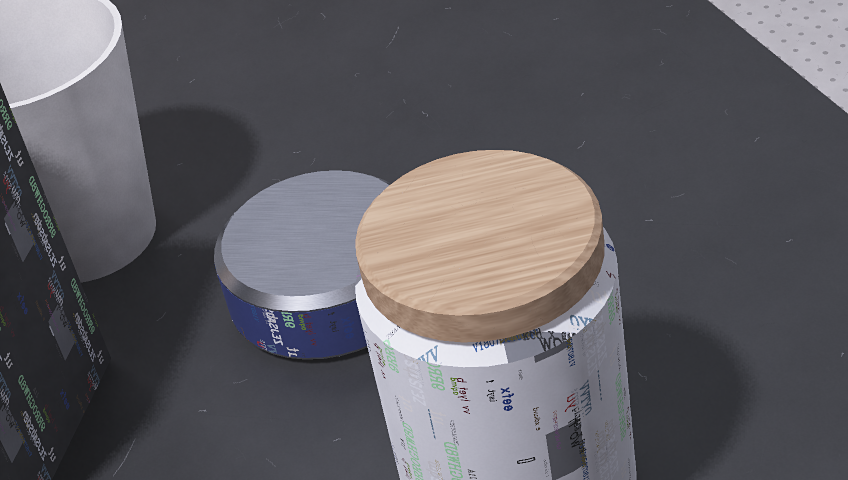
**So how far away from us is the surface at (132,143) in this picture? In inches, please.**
~25.8 inches

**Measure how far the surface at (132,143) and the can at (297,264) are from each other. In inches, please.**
~3.9 inches

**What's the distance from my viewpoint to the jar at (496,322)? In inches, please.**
~17.5 inches

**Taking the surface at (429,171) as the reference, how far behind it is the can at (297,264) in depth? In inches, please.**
~4.8 inches

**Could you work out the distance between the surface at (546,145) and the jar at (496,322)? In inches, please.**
~10.6 inches

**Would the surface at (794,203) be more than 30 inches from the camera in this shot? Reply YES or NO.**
NO

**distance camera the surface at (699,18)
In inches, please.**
~29.9 inches

